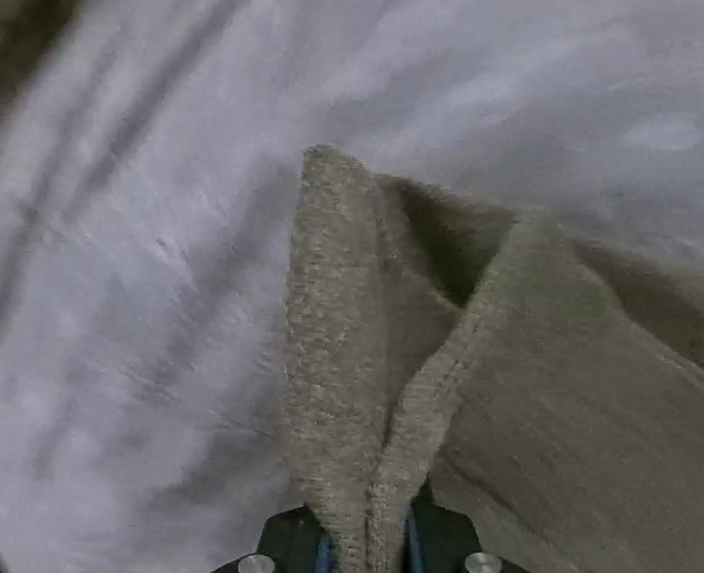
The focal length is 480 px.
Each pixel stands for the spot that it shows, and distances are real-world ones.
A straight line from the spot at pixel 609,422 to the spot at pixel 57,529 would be 322 mm long.
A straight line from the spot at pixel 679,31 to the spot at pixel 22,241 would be 374 mm long.
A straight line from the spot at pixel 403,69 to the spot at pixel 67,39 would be 267 mm long.
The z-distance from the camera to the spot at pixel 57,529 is 242 mm.
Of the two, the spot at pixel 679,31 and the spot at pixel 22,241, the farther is the spot at pixel 22,241.
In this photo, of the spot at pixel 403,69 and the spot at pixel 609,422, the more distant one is the spot at pixel 403,69.
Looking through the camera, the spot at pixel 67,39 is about 270 mm away.
